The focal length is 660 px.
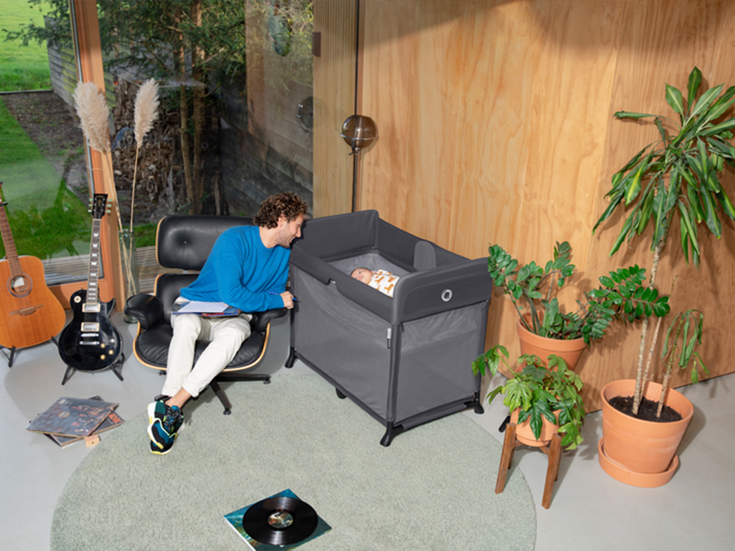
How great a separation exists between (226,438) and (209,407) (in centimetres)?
29

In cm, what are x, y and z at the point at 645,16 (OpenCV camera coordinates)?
(113, -106, 271)

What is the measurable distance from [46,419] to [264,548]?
1385 millimetres

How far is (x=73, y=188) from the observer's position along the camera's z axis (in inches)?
164

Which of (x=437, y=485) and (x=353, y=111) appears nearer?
(x=437, y=485)

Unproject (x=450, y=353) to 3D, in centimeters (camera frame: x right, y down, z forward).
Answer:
(40, 37, 314)

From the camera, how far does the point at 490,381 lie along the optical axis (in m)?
3.75

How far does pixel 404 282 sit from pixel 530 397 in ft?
2.28

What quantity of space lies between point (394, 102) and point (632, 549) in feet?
9.25

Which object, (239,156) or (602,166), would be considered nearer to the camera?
(602,166)

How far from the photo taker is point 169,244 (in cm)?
361

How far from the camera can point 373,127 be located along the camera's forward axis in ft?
14.0

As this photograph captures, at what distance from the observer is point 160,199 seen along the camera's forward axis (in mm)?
4332

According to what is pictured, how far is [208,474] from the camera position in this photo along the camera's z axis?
2855 millimetres

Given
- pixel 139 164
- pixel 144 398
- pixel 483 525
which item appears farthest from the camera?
pixel 139 164

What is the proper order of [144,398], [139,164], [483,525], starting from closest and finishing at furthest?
[483,525]
[144,398]
[139,164]

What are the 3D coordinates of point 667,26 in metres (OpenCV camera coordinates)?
(1.25, -1.04, 2.77)

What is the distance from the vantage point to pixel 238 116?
4.32 metres

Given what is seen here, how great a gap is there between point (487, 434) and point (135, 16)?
3128mm

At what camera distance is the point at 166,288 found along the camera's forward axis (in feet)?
11.7

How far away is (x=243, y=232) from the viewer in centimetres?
338

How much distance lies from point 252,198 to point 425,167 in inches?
50.7

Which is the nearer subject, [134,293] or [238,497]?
[238,497]
